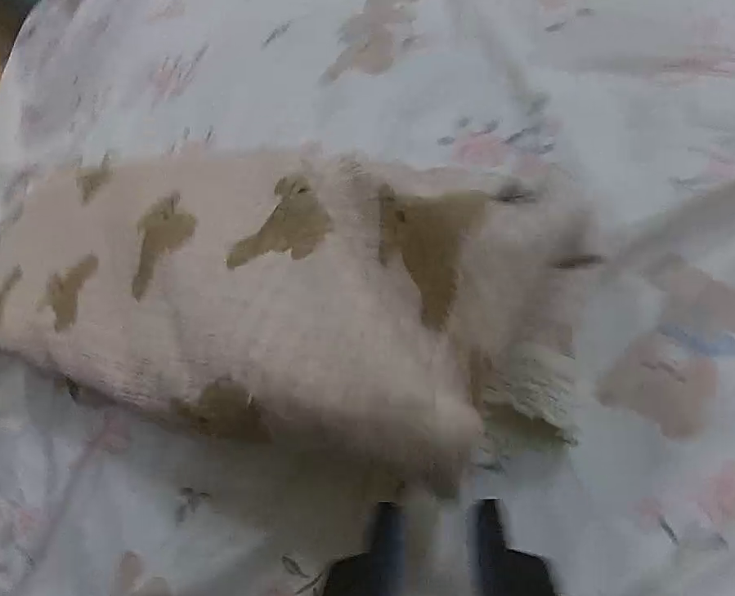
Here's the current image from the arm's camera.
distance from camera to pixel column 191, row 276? 160 mm
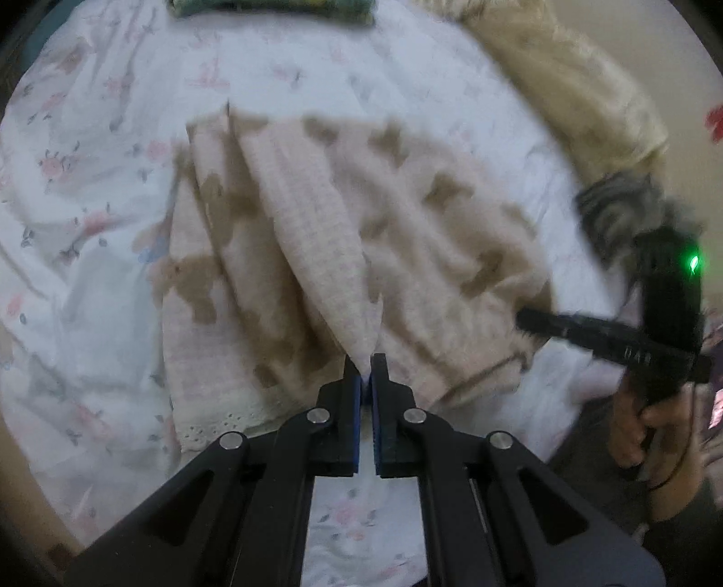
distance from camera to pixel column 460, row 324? 171 mm
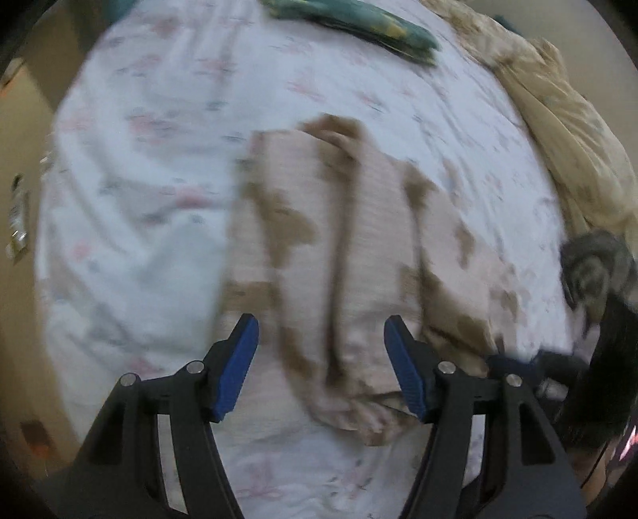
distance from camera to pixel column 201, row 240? 148 mm
